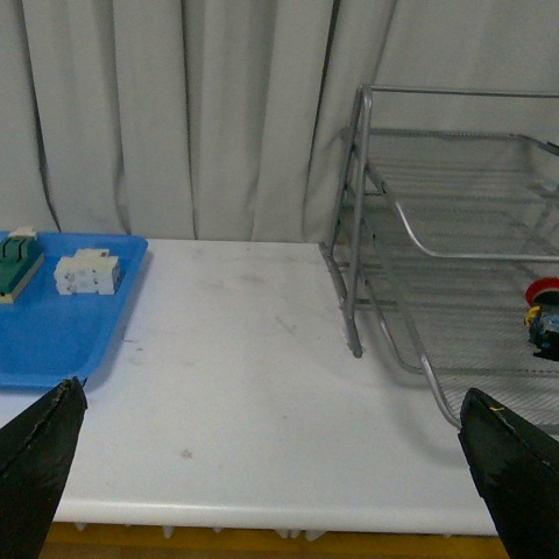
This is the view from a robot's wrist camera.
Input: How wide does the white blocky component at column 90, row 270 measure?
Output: about 3 inches
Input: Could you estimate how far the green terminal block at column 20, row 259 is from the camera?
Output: about 24 inches
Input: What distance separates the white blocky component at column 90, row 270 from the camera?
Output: about 23 inches
